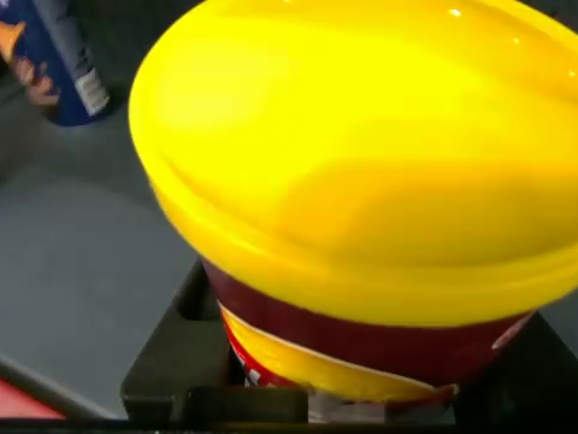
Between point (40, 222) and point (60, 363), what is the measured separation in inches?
4.80

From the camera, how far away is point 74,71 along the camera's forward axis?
0.337 metres

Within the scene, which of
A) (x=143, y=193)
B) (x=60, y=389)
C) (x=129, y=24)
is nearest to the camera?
(x=60, y=389)

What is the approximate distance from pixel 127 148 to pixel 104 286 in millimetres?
146

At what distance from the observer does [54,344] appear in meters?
0.245

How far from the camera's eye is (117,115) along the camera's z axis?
39.7 cm

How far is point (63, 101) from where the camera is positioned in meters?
0.351

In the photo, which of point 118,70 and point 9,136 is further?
point 118,70

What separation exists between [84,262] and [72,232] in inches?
1.29

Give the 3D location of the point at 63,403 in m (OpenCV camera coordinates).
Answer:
(-0.126, 0.104, 0.225)

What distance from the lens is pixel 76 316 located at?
0.258 metres

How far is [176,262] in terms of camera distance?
287mm

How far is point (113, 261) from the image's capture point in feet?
0.941

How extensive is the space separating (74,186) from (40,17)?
0.127 meters

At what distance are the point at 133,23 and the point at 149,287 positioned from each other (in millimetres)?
296

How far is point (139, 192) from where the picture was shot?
13.05 inches

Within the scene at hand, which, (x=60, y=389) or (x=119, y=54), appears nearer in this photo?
(x=60, y=389)

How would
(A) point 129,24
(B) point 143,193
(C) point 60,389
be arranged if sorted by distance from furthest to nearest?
(A) point 129,24 > (B) point 143,193 > (C) point 60,389

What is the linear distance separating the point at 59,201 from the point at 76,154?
5.7 centimetres

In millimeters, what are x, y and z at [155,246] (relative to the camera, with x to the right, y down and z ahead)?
(-98, 22, 296)

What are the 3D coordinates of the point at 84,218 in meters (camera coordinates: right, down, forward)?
(-0.158, 0.002, 0.312)

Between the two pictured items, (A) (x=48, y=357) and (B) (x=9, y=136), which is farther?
(B) (x=9, y=136)

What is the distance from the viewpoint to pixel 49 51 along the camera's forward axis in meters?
0.315
